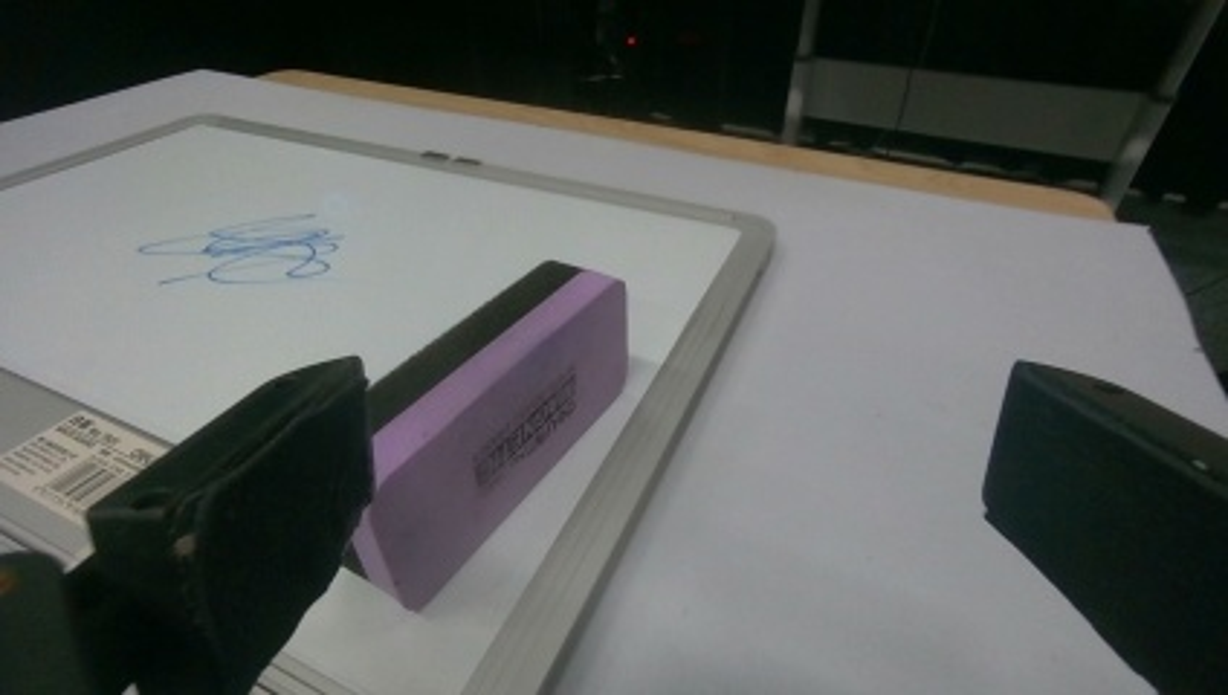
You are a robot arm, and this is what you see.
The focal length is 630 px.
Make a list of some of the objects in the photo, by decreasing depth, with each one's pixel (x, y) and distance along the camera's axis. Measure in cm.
- whiteboard: [154, 279], 29.8 cm
- purple whiteboard eraser: [467, 427], 16.1 cm

